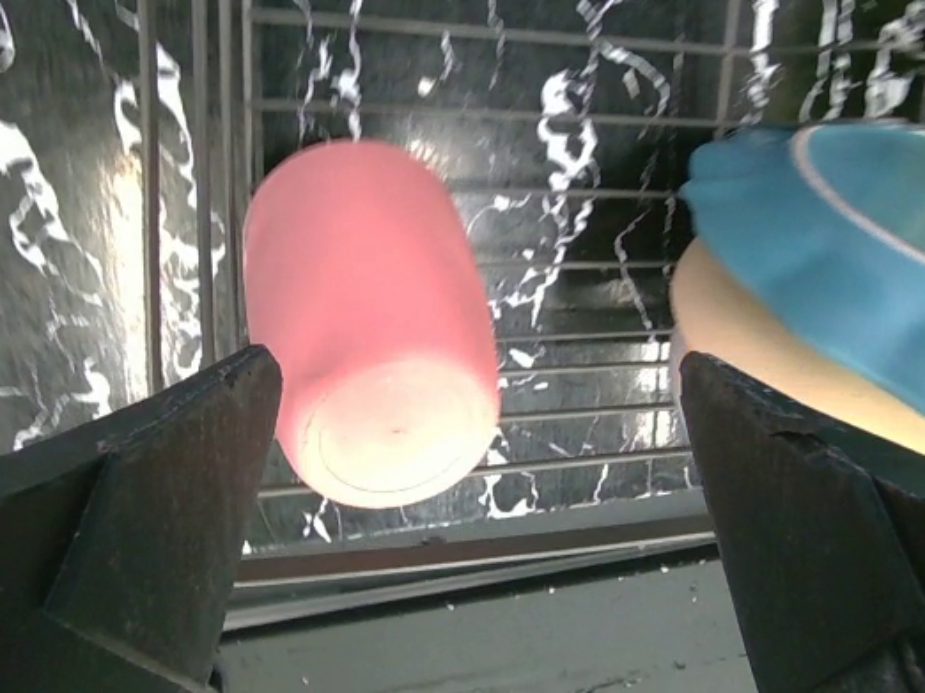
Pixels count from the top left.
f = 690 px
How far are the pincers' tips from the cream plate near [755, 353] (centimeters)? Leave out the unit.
10.4
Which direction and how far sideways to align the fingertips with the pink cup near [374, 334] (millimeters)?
25 to the left
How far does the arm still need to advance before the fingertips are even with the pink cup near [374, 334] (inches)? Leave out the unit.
0.4
